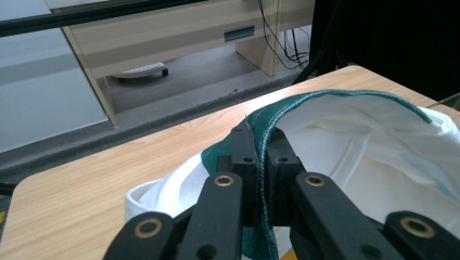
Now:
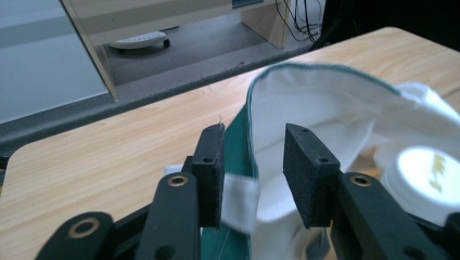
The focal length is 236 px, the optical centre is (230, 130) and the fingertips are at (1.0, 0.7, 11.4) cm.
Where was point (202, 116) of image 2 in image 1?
[181, 149]
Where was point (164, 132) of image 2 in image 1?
[147, 164]
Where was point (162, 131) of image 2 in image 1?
[145, 163]
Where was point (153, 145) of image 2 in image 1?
[137, 176]
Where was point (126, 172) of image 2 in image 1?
[112, 200]
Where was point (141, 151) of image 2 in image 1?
[126, 181]
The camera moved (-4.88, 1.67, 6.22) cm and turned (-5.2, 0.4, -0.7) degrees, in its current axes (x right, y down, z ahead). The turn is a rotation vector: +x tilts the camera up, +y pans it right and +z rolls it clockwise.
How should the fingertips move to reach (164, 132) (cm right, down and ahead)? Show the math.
Same point in image 1: (147, 164)
Lens distortion: small
Corrected for the turn = (147, 164) rotated by (5.2, -0.4, 0.7) degrees = (146, 141)
Shift in x = 146 - 164 = -18 px
Pixels from centre = 146 - 230 = -84 px
Depth = (focal length * move right - pixels from centre * move ahead) / shift = (236 * (-4.88) - (-84) * 6.22) / (-18) = (-1151.68 - (-522.48)) / (-18) = -629.2 / (-18) = 35.0 cm
Right of the camera = (x - centre x) * depth / focal length = (164 - 230) * 35.0 / 236 = -9.8 cm
Down from the camera = (y - centre y) * depth / focal length = (132 - 130) * 35.0 / 236 = 0.3 cm
Offset = (right, down, depth) - fingertips = (-9.8, 0.3, 35.0) - (1.0, 0.7, 11.4) = (-10.8, -0.4, 23.6) cm
Between the fingers? no
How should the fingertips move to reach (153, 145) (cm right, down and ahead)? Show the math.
Same point in image 1: (137, 176)
Lens distortion: small
Corrected for the turn = (137, 176) rotated by (5.2, -0.4, 0.7) degrees = (136, 153)
Shift in x = 136 - 153 = -17 px
Pixels from centre = 136 - 230 = -94 px
Depth = (focal length * move right - pixels from centre * move ahead) / shift = (236 * (-4.88) - (-94) * 6.22) / (-17) = (-1151.68 - (-584.68)) / (-17) = -567 / (-17) = 33.4 cm
Right of the camera = (x - centre x) * depth / focal length = (153 - 230) * 33.4 / 236 = -10.9 cm
Down from the camera = (y - centre y) * depth / focal length = (145 - 130) * 33.4 / 236 = 2.1 cm
Offset = (right, down, depth) - fingertips = (-10.9, 2.1, 33.4) - (1.0, 0.7, 11.4) = (-11.9, 1.4, 22.0) cm
Between the fingers? no
